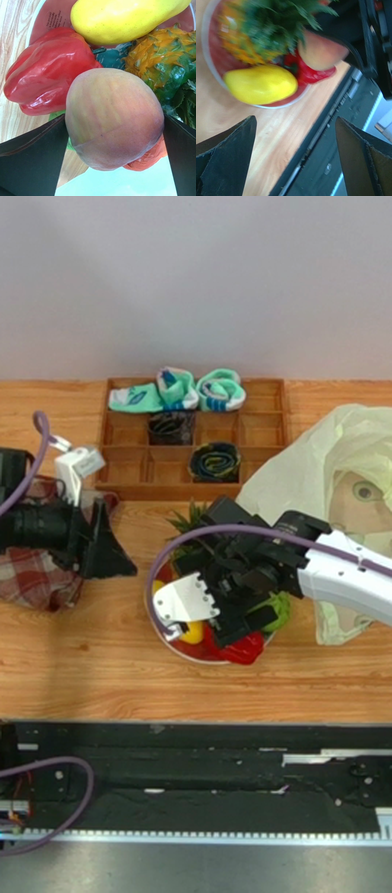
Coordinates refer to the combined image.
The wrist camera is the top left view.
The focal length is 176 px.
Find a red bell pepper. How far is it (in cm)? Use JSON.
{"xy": [47, 69], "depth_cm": 14.1}
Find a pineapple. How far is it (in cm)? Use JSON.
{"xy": [165, 61], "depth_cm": 15.0}
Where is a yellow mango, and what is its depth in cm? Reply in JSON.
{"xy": [124, 16], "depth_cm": 14.7}
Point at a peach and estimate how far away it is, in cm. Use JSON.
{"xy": [112, 98], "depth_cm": 11.5}
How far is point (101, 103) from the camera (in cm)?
11.4
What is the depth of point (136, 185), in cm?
18.0
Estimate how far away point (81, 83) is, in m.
0.126
